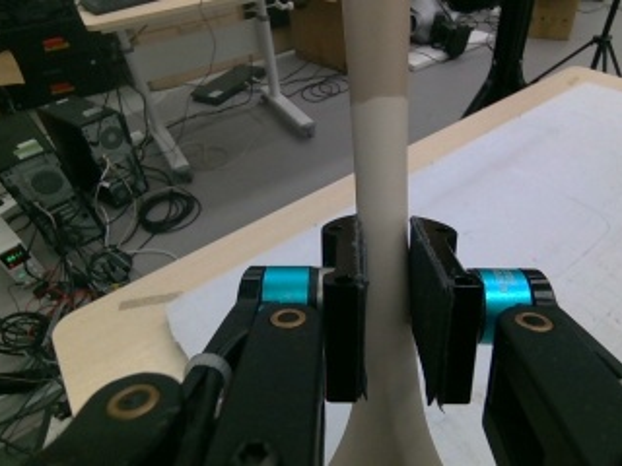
i need the depth for the point at column 611, row 261
Answer in inches. A rough figure will do. Answer in a sentence. -> It's about 16 inches away.
I need the actual distance from the point at column 611, row 261 to the point at column 570, row 123, not the on-screen one. Answer in inches. A rough figure will do. Tell me briefly. -> Just about 12 inches.
Work out how far the point at column 271, row 88 is from the camera's viewpoint. Answer in inches. A rough figure will do. Tell me briefly. -> Estimated at 82 inches.
Assess if the point at column 551, row 331 is at a larger distance from the camera than the point at column 570, row 123. Reply YES or NO. -> NO
